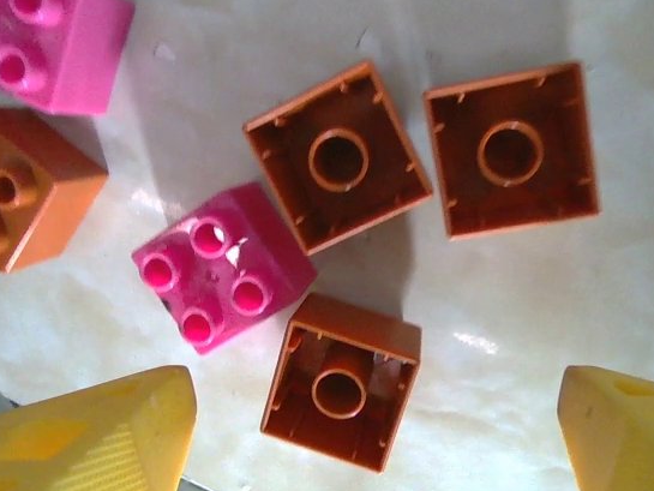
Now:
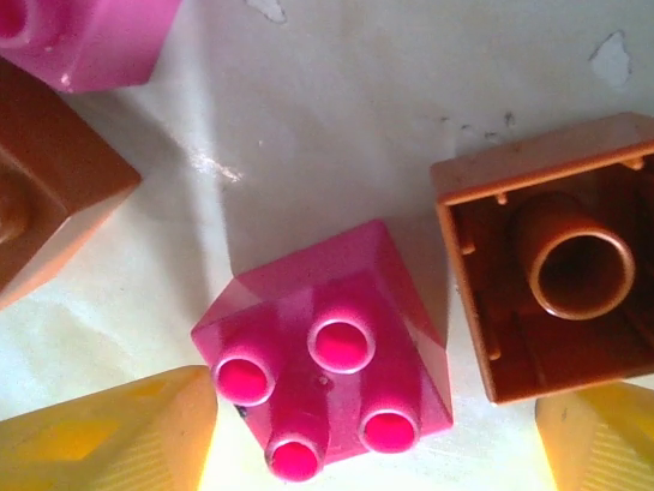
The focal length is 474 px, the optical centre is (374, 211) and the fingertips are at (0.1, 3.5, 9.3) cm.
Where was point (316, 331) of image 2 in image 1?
[194, 230]
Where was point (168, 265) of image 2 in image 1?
[132, 233]
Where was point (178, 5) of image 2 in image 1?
[117, 65]
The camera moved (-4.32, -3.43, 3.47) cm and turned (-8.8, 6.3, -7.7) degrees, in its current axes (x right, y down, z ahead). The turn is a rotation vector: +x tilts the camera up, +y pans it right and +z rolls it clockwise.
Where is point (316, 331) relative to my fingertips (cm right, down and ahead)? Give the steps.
In image 1: (194, 230)
Lens distortion: small
With the camera's turn undone = (194, 230) rotated by (8.8, -6.3, 7.7) degrees = (133, 127)
Disparity in y = 127 - 331 = -204 px
Pixels from centre = 127 - 211 = -84 px
Depth = (focal length × move down - pixels from centre × move ahead) / disparity = (474 × (-3.43) - (-84) × 3.47) / (-204) = (-1625.82 - (-291.48)) / (-204) = -1334.34 / (-204) = 6.5 cm
Right of the camera = (x - centre x) × depth / focal length = (316 - 374) × 6.5 / 474 = -0.8 cm
Down from the camera = (y - centre y) × depth / focal length = (331 - 211) × 6.5 / 474 = 1.6 cm
From the fingertips = (right, down, depth) - fingertips = (-0.8, 1.6, 6.5) - (0.1, 3.5, 9.3) = (-0.9, -1.9, -2.8) cm
Would closing now pinch that exact spot? no
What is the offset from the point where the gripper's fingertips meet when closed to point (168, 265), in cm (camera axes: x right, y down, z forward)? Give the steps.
In image 1: (132, 233)
Lens distortion: small
With the camera's turn undone = (132, 233) rotated by (8.8, -6.3, 7.7) degrees = (63, 120)
Disparity in y = 120 - 265 = -145 px
Pixels from centre = 120 - 211 = -91 px
Depth = (focal length × move down - pixels from centre × move ahead) / disparity = (474 × (-3.43) - (-91) × 3.47) / (-145) = (-1625.82 - (-315.77)) / (-145) = -1310.05 / (-145) = 9.0 cm
Right of the camera = (x - centre x) × depth / focal length = (168 - 374) × 9.0 / 474 = -3.9 cm
Down from the camera = (y - centre y) × depth / focal length = (265 - 211) × 9.0 / 474 = 1.0 cm
From the fingertips = (right, down, depth) - fingertips = (-3.9, 1.0, 9.0) - (0.1, 3.5, 9.3) = (-4.0, -2.5, -0.3) cm
Would closing now pinch that exact spot? no
